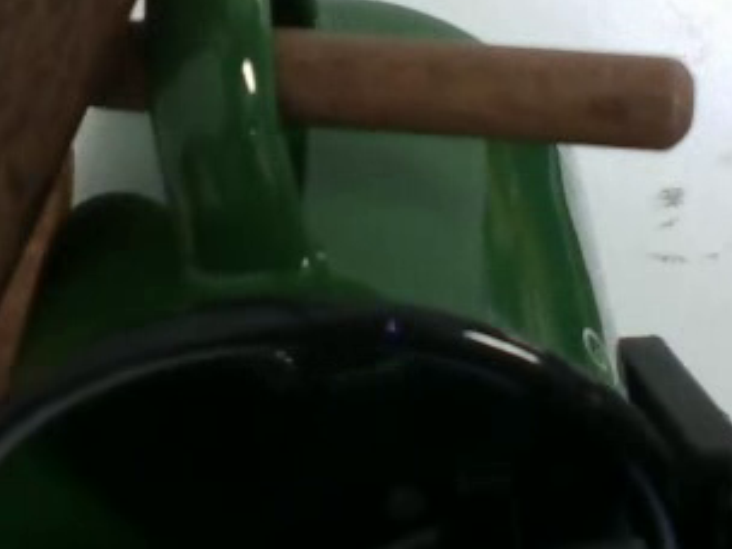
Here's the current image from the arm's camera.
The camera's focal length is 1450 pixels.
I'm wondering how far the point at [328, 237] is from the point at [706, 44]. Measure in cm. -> about 29.0 cm
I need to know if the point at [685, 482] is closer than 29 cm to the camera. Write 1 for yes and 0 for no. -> 1
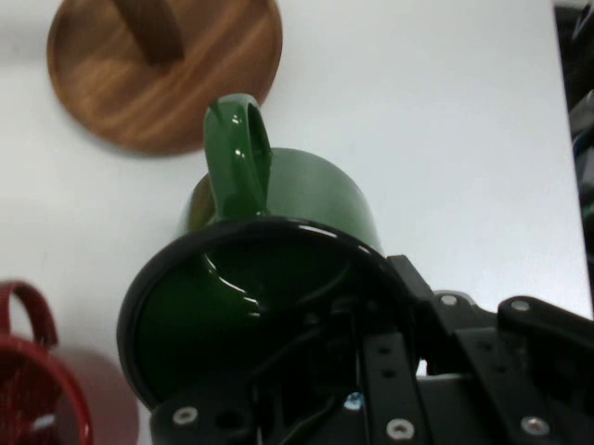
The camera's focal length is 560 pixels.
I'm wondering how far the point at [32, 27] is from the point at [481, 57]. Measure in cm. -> about 29.1 cm
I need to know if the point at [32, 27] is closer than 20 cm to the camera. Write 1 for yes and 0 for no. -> 0
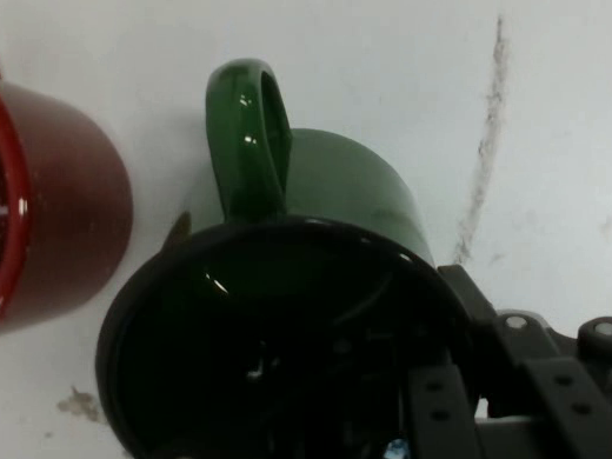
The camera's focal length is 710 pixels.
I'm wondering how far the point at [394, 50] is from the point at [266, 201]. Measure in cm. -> about 12.6 cm
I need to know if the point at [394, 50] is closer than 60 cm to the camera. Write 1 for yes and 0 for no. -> 1
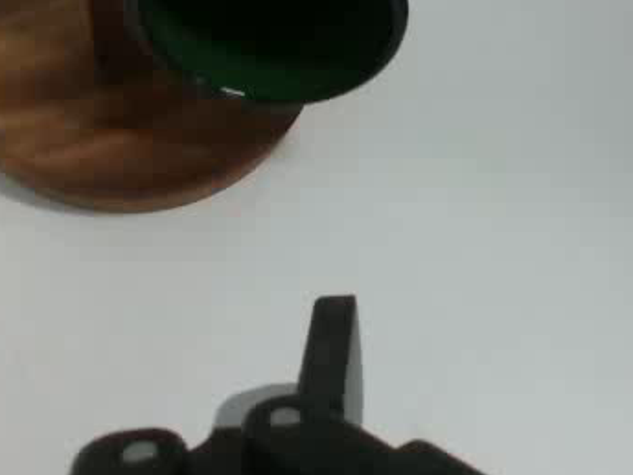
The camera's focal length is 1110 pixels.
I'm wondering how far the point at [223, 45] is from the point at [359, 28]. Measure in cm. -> about 5.0 cm
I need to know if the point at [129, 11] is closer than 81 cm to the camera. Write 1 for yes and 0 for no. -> 1
